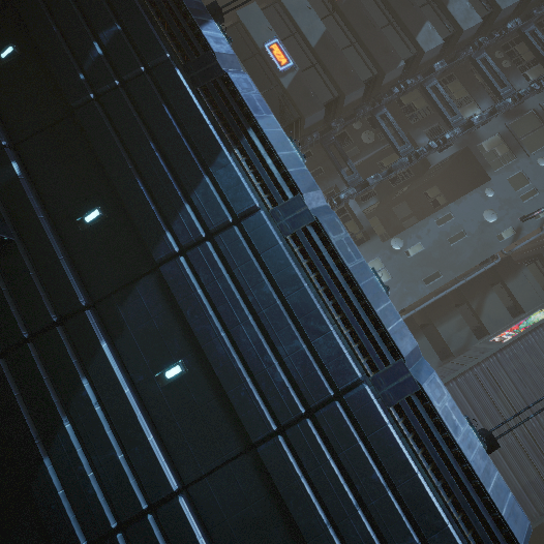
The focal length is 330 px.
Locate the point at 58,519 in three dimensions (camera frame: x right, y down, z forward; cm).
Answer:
(-583, 681, 913)

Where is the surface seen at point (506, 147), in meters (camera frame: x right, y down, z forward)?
(16.79, -8.87, 23.19)

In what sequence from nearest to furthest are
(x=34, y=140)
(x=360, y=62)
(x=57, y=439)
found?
(x=57, y=439)
(x=34, y=140)
(x=360, y=62)

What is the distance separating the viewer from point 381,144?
23752mm

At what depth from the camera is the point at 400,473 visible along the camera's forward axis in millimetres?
8703

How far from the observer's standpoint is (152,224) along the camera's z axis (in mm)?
10383

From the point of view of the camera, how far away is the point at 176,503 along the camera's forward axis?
29.5 feet

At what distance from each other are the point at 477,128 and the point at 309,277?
21644mm

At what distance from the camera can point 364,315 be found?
995 centimetres

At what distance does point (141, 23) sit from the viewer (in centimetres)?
1162

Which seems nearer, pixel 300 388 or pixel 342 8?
pixel 300 388

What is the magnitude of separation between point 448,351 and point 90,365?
73.5 ft

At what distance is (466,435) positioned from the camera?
9508 mm

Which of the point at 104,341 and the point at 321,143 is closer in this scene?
the point at 104,341

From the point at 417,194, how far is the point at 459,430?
2232 cm

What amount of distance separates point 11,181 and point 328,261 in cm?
1025

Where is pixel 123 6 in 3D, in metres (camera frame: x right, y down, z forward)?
(-4.97, -8.92, 11.76)

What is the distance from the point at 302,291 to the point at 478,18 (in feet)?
79.8

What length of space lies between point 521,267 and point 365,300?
2009 centimetres

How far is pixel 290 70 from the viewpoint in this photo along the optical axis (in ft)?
71.6

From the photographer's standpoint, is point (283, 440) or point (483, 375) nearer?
point (283, 440)

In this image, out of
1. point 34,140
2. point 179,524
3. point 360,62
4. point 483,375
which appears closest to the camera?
point 179,524

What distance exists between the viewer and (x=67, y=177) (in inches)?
436
